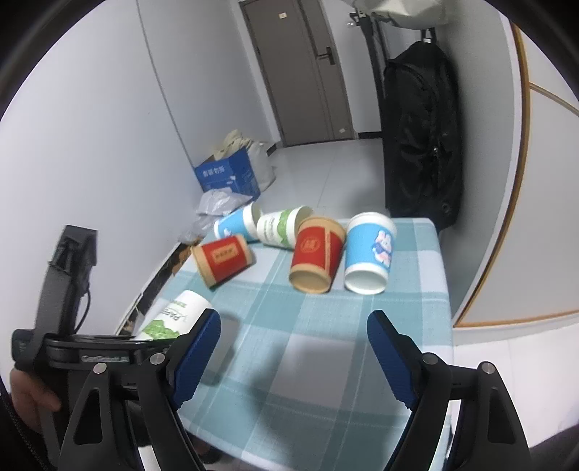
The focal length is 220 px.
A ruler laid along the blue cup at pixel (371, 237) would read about 10.6 cm.
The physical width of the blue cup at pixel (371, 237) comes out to 5.8 cm.
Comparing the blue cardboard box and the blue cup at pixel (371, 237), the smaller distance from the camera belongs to the blue cup.
